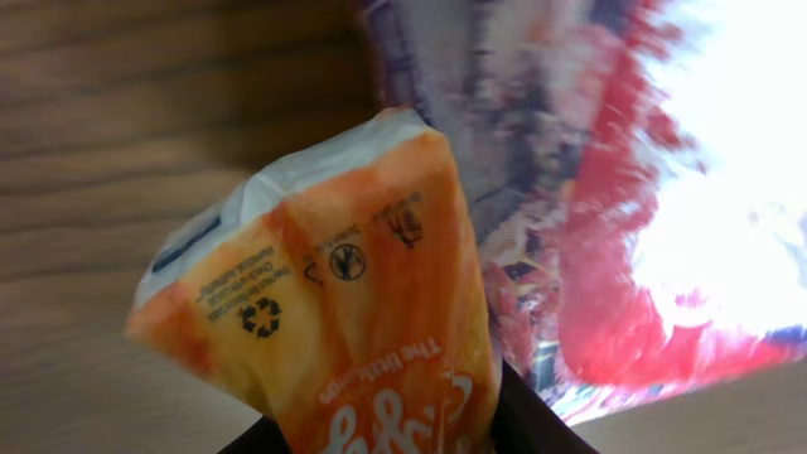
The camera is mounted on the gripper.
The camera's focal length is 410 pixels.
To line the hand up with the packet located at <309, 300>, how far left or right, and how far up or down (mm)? Just 15mm to the left and 31mm up.
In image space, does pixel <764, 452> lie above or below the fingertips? In the picture, pixel <764, 452> is below the fingertips.
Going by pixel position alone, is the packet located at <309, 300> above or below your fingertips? In the frame, the packet located at <309, 300> is above the fingertips.
